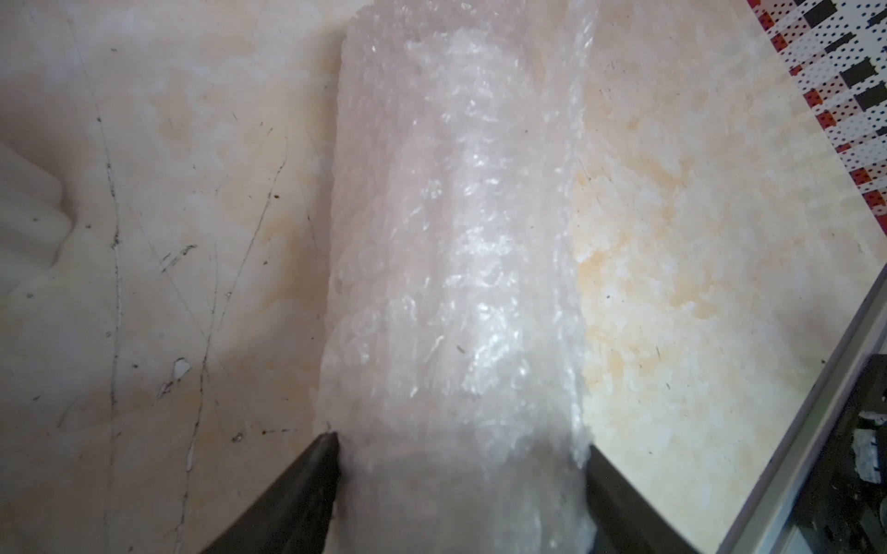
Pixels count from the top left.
Query: Tell me how to nudge the arm so it's aiming right at the long tube at (456, 216). Round it.
Result: Right by 0 cm, up by 6 cm
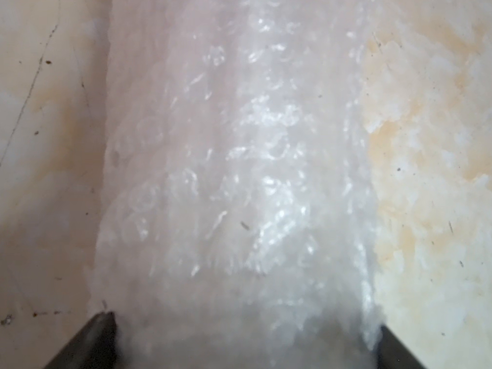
Query: Tell me how to nudge the arm so it's aiming right at the bubble-wrap roll at (239, 81). Round it.
Result: Right by 0 cm, up by 6 cm
